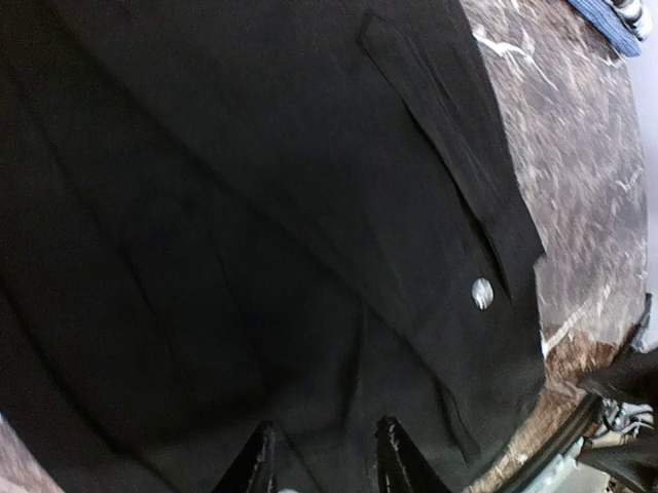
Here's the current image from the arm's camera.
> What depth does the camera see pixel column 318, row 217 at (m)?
0.124
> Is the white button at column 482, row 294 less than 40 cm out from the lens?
Yes.
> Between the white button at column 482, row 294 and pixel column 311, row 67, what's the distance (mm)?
133
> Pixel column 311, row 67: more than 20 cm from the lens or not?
No.
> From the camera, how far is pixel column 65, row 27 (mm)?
79
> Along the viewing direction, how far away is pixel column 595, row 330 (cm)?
28.2
